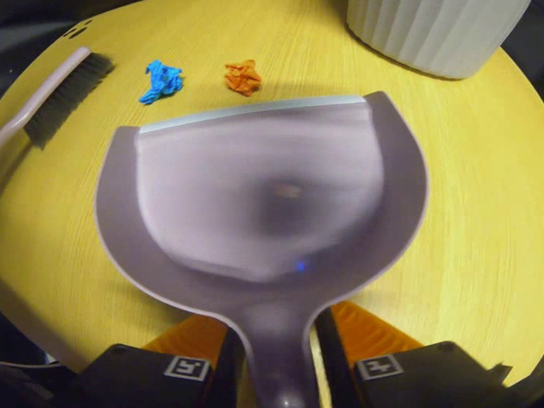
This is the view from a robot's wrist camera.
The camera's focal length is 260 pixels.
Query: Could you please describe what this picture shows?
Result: A gripper holds a pale purple dustpan over a yellow table, with a brush, a blue crumpled scrap, an orange crumpled scrap and a white ribbed container nearby.
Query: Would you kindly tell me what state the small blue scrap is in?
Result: It is crumpled up.
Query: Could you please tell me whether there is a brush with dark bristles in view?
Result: Yes, there is.
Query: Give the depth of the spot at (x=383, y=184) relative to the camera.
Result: 15.4 cm.
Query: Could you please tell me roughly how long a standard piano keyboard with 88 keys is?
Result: A standard 88-key piano keyboard is roughly 1.2 metres long.
